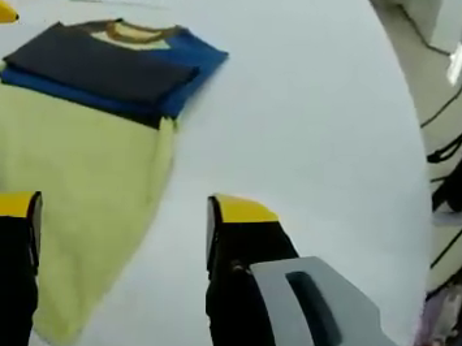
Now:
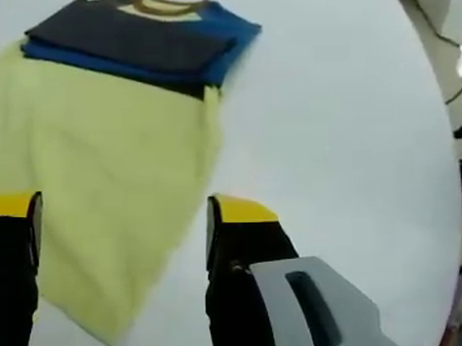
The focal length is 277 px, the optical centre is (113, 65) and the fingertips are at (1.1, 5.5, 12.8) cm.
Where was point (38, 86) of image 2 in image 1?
[12, 112]
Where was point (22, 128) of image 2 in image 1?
out of view
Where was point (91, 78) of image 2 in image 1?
[59, 106]
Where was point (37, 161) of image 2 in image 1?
[6, 185]
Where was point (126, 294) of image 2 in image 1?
[75, 306]
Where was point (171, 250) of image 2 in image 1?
[117, 269]
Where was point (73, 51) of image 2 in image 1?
[45, 79]
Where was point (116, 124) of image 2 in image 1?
[77, 152]
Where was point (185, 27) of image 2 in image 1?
[152, 56]
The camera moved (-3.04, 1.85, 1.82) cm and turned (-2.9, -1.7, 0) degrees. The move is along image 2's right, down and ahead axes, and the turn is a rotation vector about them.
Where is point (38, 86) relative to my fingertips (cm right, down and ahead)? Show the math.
Match in image 1: (12, 112)
Lens distortion: too large to triangulate
Estimated depth ≈ 31.8 cm
Right of the camera ≈ -8.9 cm
Down from the camera ≈ 2.5 cm
From the fingertips = (right, down, depth) − fingertips = (-8.9, 2.5, 31.8) − (1.1, 5.5, 12.8) = (-10.0, -3.0, 19.0) cm
Would closing now pinch that exact spot? no
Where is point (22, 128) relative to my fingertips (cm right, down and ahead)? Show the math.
Match in image 1: out of view, so can't triangulate
Estimated depth ≈ 26.8 cm
Right of the camera ≈ -9.3 cm
Down from the camera ≈ 6.5 cm
From the fingertips = (right, down, depth) − fingertips = (-9.3, 6.5, 26.8) − (1.1, 5.5, 12.8) = (-10.4, 1.0, 14.0) cm
Would closing now pinch that exact spot? no
